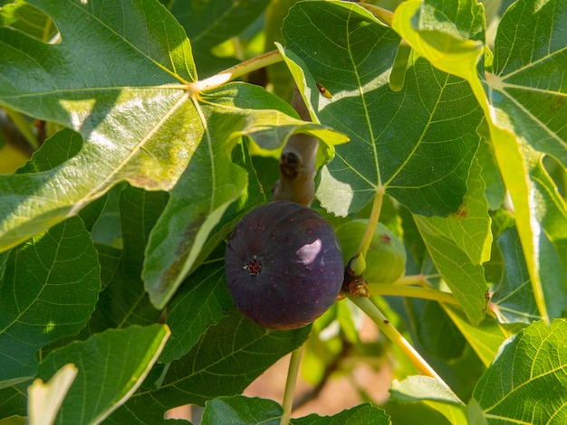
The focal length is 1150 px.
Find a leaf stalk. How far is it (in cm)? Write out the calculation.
Pixel: (236, 71)
Opposite edges: (189, 90), (280, 53)
Size in the image = √((280 - 189)² + (90 - 53)²) = 98 px
Actual size ≈ 3.8 cm
Distance = focal length · actual size / size in the image = 1150 · 3.8 / 98 = 44.6 cm
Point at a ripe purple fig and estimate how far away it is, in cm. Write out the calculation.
Pixel: (283, 265)
Opposite edges: (280, 201), (287, 328)
Size in the image = √((287 - 280)² + (328 - 201)²) = 127 px
Actual size ≈ 4.9 cm
Distance = focal length · actual size / size in the image = 1150 · 4.9 / 127 = 44.4 cm
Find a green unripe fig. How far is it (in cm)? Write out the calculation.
Pixel: (377, 252)
Opposite edges: (342, 225), (403, 274)
Size in the image = √((403 - 342)² + (274 - 225)²) = 78 px
Actual size ≈ 3.3 cm
Distance = focal length · actual size / size in the image = 1150 · 3.3 / 78 = 48.7 cm
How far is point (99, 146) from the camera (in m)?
0.418
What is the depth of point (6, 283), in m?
0.454
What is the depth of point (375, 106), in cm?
46.4
